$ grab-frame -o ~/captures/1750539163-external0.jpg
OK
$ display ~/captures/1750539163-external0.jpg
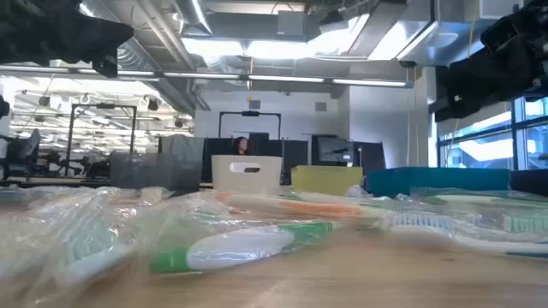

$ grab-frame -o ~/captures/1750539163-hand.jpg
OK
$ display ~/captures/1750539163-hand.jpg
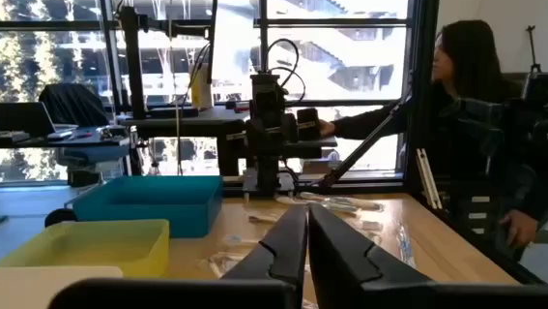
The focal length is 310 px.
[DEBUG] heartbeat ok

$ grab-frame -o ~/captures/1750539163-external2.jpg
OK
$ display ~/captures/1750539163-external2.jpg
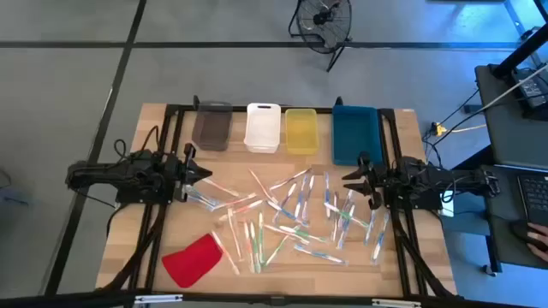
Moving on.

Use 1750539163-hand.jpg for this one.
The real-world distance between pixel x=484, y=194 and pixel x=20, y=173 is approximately 4.06 m.
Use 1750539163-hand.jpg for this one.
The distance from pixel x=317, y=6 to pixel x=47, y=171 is 3.20 m.
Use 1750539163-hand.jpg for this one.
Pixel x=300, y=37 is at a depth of 2.95 m.
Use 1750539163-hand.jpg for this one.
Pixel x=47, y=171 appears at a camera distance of 3.28 m.
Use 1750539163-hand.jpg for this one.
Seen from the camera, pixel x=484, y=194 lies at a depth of 0.79 m.
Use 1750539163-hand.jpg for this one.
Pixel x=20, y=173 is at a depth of 3.27 m.
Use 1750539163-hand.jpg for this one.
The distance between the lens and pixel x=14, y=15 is 2.84 m.
